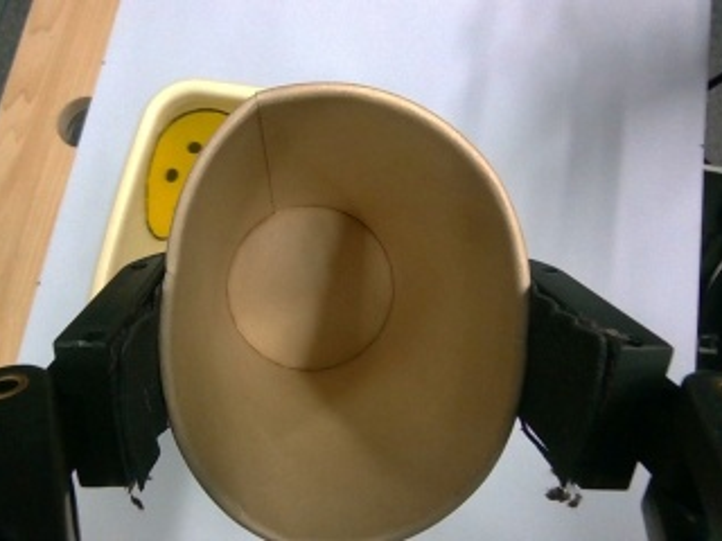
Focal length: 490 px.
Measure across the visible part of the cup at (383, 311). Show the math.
Physical size ≈ 6.0 cm
Endpoints: (163, 311), (524, 311)
Size in the image = 524 - 163 = 361 px
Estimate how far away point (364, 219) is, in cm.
14.7
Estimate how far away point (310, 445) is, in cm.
10.0
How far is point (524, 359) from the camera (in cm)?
8.2
